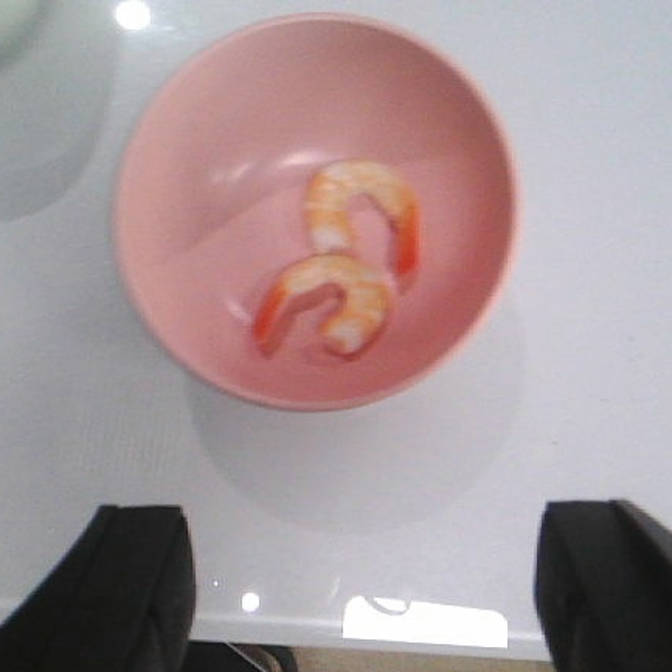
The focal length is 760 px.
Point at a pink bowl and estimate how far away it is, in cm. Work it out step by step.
Position in the image: (182, 218)
Opposite edges: (216, 385), (413, 40)
Apparent size = √((413 − 216)² + (385 − 40)²) = 397 px
Physical size ≈ 14.1 cm
Depth = focal length × physical size / apparent size = 760 × 14.1 / 397 = 27.0 cm
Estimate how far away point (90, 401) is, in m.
0.301
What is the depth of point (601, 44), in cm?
34.0
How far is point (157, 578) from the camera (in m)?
0.104
